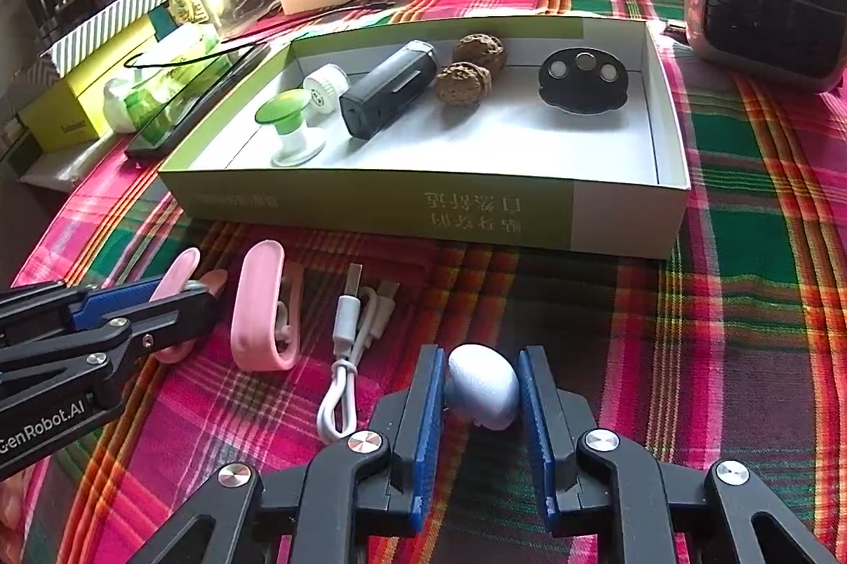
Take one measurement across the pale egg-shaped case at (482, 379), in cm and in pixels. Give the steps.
Actual span ≈ 2.2 cm
Opposite edges: (481, 426), (484, 345)
Apparent span = √((484 − 481)² + (426 − 345)²) = 81 px
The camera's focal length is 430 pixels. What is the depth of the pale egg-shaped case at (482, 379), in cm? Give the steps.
Distance = focal length × actual span / apparent span = 430 × 2.2 / 81 = 11.7 cm
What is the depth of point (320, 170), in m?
0.15
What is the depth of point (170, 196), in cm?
22.8
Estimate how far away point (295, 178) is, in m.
0.16
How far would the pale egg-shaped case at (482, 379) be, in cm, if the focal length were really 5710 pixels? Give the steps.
Distance = focal length × actual span / apparent span = 5710 × 2.2 / 81 = 155.1 cm
